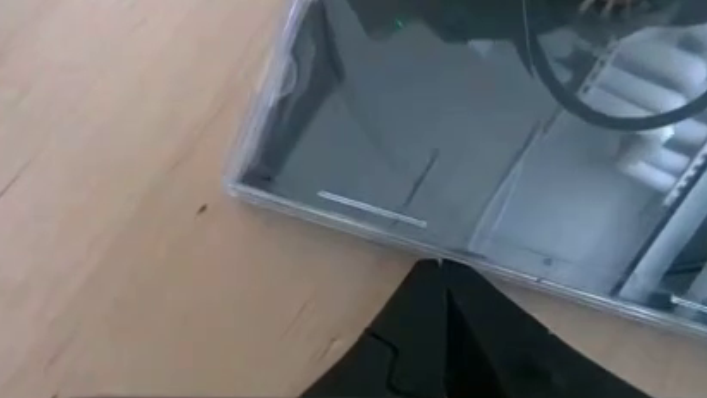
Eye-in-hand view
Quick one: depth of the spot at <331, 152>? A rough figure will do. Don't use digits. One hundred three millimetres
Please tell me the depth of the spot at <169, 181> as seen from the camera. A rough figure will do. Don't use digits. One hundred six millimetres
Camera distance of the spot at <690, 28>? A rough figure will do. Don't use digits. One hundred one millimetres
